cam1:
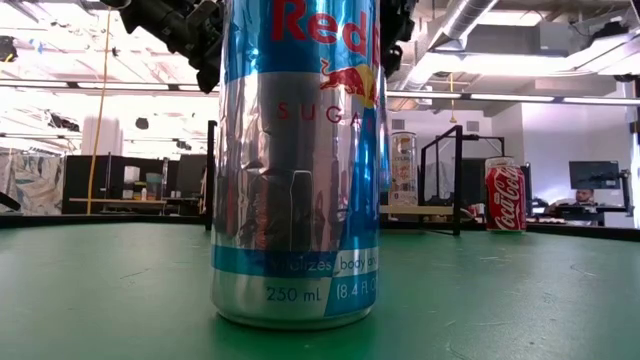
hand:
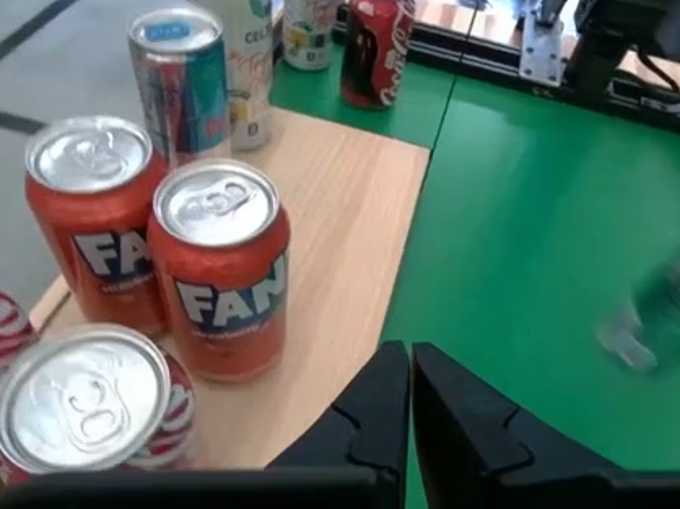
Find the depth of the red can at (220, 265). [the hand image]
The red can at (220, 265) sits 224 mm from the camera.
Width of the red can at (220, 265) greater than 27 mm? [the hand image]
yes
